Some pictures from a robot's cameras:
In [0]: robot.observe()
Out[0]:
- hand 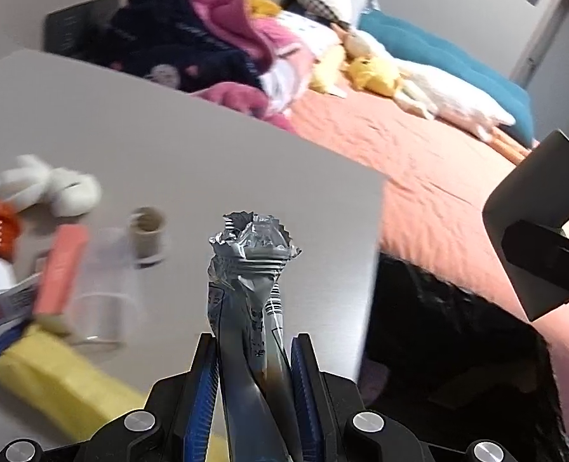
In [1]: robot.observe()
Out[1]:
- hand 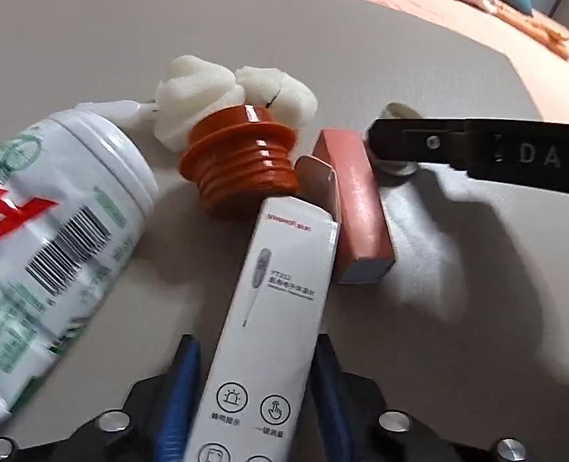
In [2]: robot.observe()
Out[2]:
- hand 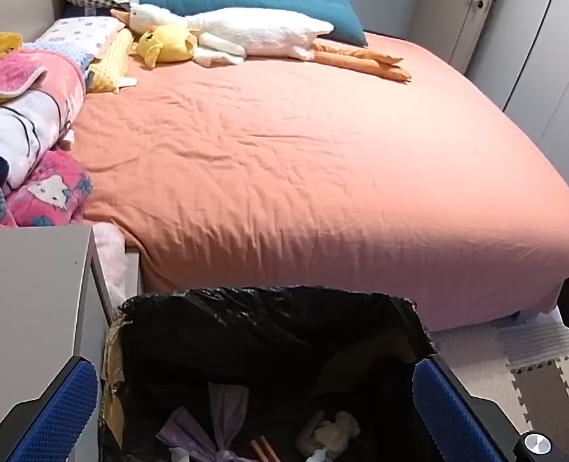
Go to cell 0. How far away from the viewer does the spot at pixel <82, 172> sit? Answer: about 27.6 centimetres
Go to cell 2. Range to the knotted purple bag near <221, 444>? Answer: about 43.6 centimetres
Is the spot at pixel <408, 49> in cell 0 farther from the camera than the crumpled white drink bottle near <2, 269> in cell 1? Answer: yes
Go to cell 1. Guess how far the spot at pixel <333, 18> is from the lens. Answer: about 27.5 centimetres
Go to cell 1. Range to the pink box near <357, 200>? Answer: about 14.7 centimetres
